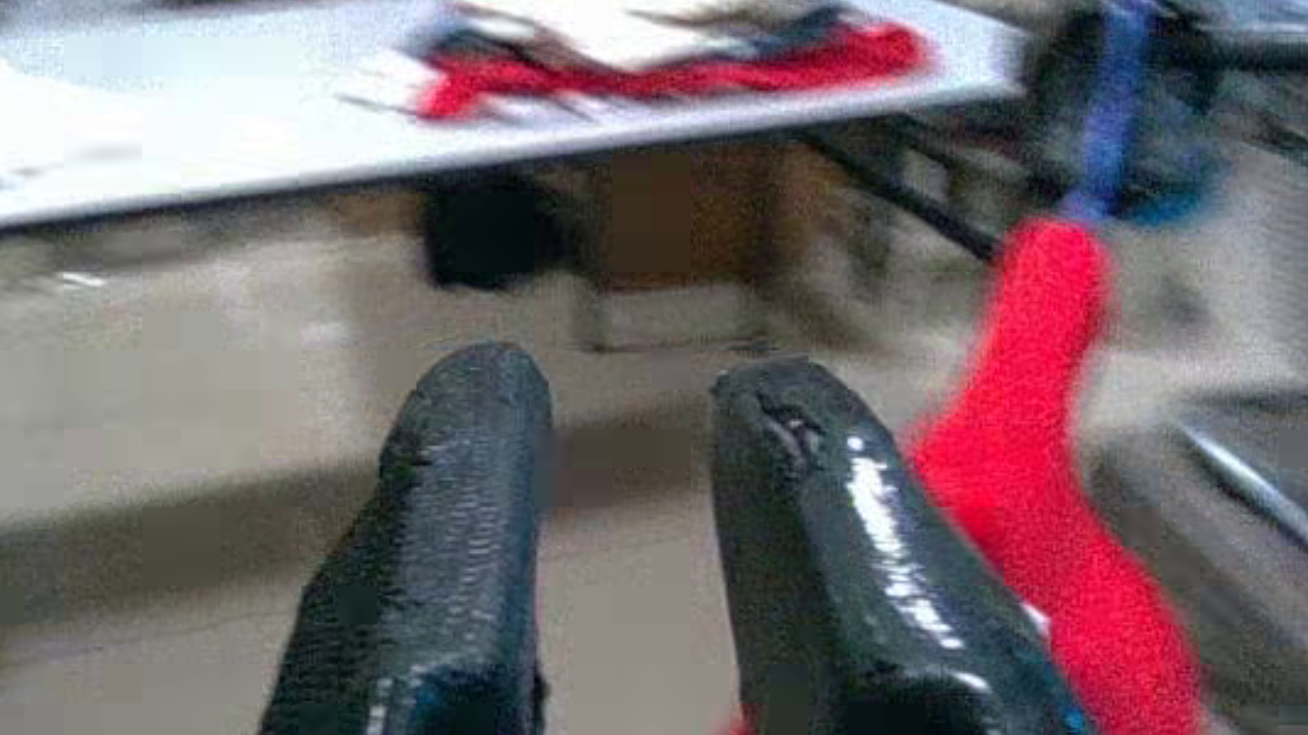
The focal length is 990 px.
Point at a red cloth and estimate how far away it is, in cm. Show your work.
Position in the image: (880, 52)
Edge pixels: (430, 89), (924, 53)
Size in the image = √((924 − 430)² + (89 − 53)²) = 495 px
Physical size ≈ 49.4 cm
Depth = focal length × physical size / size in the image = 990 × 49.4 / 495 = 98.8 cm
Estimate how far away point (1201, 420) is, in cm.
94.6
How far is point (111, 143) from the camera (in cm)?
87.3
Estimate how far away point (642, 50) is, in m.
0.93
